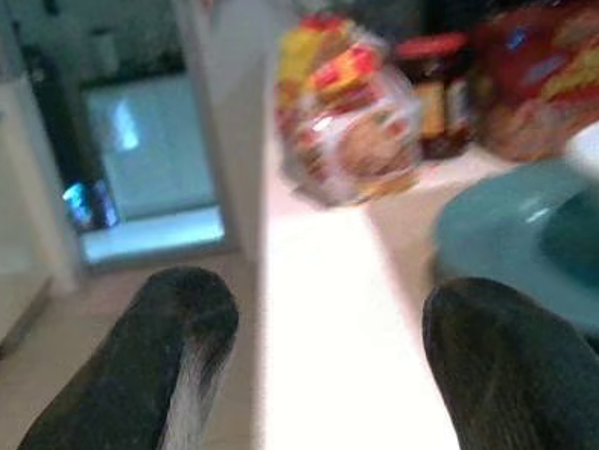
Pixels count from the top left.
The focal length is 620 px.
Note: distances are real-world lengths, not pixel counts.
Operator: What is the distance between the spot at pixel 598,304 and the spot at pixel 330,187, measured point to point?
Robot: around 24.7 centimetres
Operator: What is the distance between the spot at pixel 554,76 and the spot at pixel 177,335, measured point to point?
Robot: around 49.3 centimetres
Operator: What is the distance between the spot at pixel 499,192 and the spot at pixel 558,295, measured point to point?
Robot: around 9.9 centimetres
Operator: Quick one: depth of the spot at pixel 598,304?
Robot: around 28.3 centimetres
Operator: For this image, determine the depth of the spot at pixel 558,295.
Robot: around 29.4 centimetres
Operator: As seen in the photo, which lies farther from the camera: the spot at pixel 177,335 or the spot at pixel 502,53?
Robot: the spot at pixel 502,53
Operator: Now determine: the spot at pixel 330,187 or the spot at pixel 499,192, which is farther from the camera?
Robot: the spot at pixel 330,187
